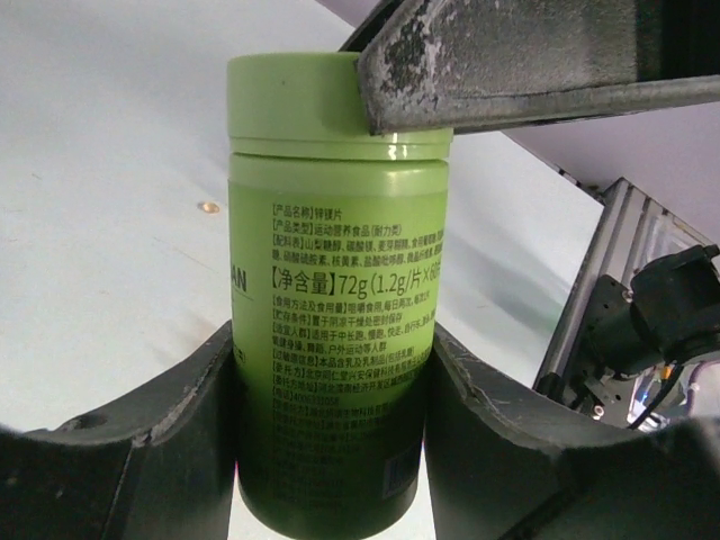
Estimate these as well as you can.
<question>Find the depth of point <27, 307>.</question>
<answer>Approximately 34.6 centimeters.</answer>
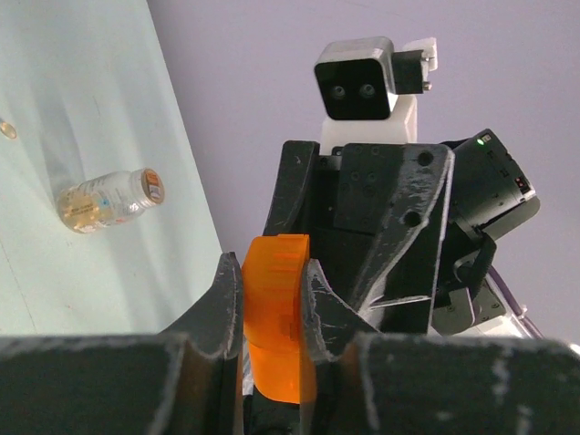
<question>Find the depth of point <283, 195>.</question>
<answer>Approximately 21.8 centimeters.</answer>
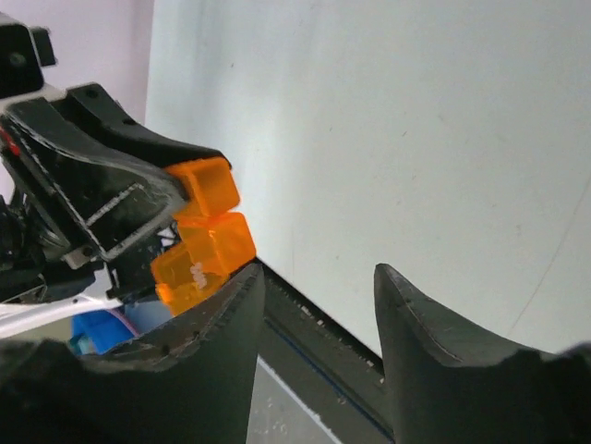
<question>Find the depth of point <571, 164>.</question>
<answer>Approximately 26.2 centimeters.</answer>
